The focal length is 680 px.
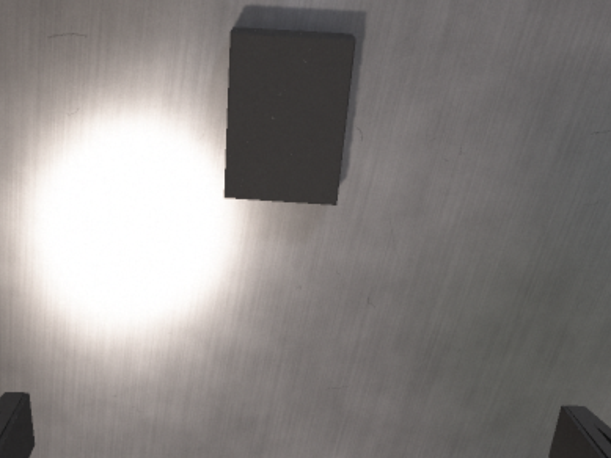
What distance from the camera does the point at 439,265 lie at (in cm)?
35.3

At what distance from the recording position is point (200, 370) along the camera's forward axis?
0.37 metres

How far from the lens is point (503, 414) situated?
0.39 meters

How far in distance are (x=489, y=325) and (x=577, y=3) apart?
0.16 metres

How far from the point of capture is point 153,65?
0.31 m

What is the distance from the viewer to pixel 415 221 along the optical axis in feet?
1.13

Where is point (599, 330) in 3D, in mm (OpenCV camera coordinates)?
(154, 54, 370)

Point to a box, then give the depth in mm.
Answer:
[286, 115], 302 mm

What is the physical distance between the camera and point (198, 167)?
0.33 meters

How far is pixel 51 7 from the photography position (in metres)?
0.30

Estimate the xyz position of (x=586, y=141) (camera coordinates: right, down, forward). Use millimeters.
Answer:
(130, -40, 332)

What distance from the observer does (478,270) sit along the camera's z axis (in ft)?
1.17
